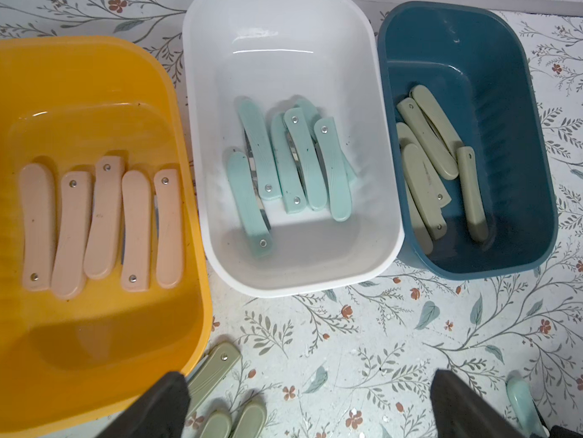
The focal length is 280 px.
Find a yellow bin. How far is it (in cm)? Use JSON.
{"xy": [39, 364], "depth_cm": 22.6}
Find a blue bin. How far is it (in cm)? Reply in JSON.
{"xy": [447, 47], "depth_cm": 31.6}
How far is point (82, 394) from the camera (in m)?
0.207
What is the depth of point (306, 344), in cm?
26.8
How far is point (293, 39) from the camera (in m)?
0.278
